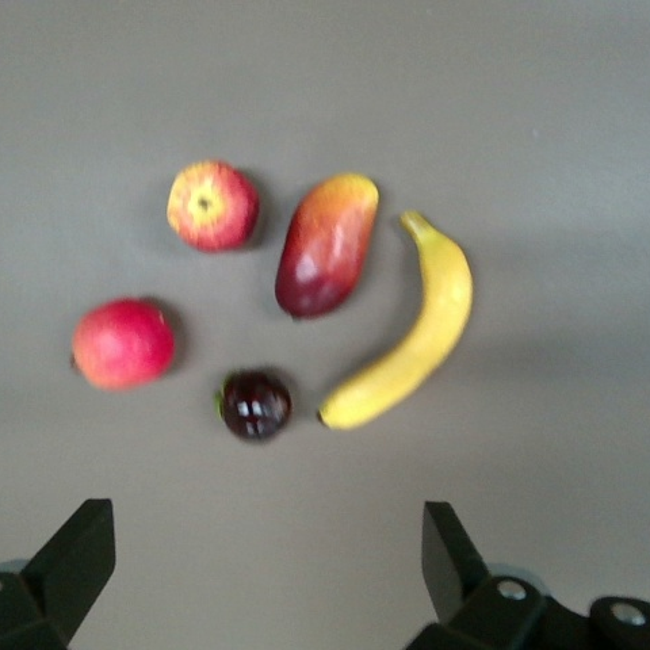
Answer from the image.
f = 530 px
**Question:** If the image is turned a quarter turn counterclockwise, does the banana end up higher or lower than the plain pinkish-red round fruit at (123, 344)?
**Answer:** Higher

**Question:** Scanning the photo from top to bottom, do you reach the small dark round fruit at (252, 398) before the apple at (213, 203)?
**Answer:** No

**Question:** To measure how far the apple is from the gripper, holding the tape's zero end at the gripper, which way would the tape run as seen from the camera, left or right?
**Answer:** Left

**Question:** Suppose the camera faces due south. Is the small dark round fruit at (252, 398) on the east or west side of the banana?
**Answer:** East

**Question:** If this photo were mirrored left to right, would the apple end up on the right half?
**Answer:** Yes

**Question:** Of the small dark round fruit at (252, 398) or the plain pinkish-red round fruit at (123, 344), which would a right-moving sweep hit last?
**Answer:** The small dark round fruit

